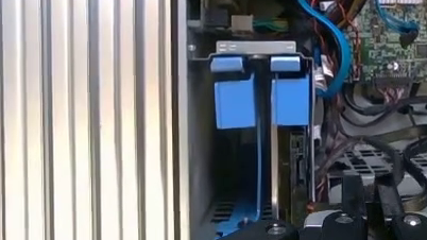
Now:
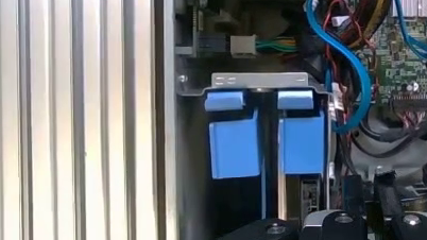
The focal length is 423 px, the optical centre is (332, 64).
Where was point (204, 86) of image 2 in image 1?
[210, 52]
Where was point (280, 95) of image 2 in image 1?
[273, 59]
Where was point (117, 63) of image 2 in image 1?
[129, 44]
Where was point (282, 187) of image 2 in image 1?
[274, 137]
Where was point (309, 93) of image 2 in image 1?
[297, 58]
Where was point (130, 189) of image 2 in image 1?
[140, 157]
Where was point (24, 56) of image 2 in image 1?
[46, 38]
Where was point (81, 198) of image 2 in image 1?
[96, 164]
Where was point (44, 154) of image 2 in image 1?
[63, 125]
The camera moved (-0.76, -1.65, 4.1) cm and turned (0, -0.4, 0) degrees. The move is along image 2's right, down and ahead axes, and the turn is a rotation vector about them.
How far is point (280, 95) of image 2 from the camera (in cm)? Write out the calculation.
Match in image 1: (273, 59)
Lens distortion: small
With the camera's turn undone = (273, 59) rotated by (0, 0.4, 0) degrees = (276, 59)
Shift in y = 59 - 95 = -36 px
Pixels from centre = 59 - 64 = -5 px
Depth = (focal length · move down - pixels from centre · move ahead) / shift = (423 · (-1.65) - (-5) · 4.1) / (-36) = (-697.95 - (-20.5)) / (-36) = -677.45 / (-36) = 18.8 cm
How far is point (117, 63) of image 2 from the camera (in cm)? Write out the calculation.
Match in image 1: (129, 44)
Lens distortion: small
With the camera's turn undone = (129, 44) rotated by (0, 0.4, 0) degrees = (133, 44)
Shift in y = 44 - 63 = -19 px
Pixels from centre = 44 - 64 = -20 px
Depth = (focal length · move down - pixels from centre · move ahead) / shift = (423 · (-1.65) - (-20) · 4.1) / (-19) = (-697.95 - (-82)) / (-19) = -615.95 / (-19) = 32.4 cm
